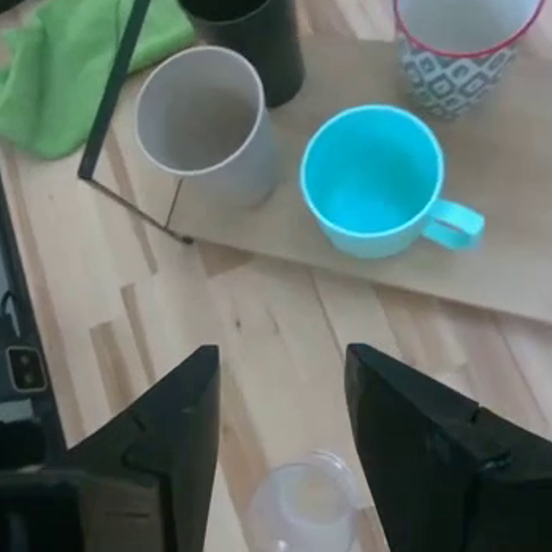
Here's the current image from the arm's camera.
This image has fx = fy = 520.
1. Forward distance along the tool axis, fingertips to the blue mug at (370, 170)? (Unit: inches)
Roughly 11.6 inches ahead of the tips.
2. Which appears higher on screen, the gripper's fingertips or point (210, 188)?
In the photo, point (210, 188) appears higher than the gripper's fingertips.
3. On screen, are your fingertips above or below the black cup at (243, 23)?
In the camera image, the fingertips are below the black cup at (243, 23).
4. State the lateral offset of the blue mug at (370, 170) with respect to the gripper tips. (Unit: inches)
Approximately 3.6 inches to the right.
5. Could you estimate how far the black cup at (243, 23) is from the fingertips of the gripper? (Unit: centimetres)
Approximately 27.2 centimetres.
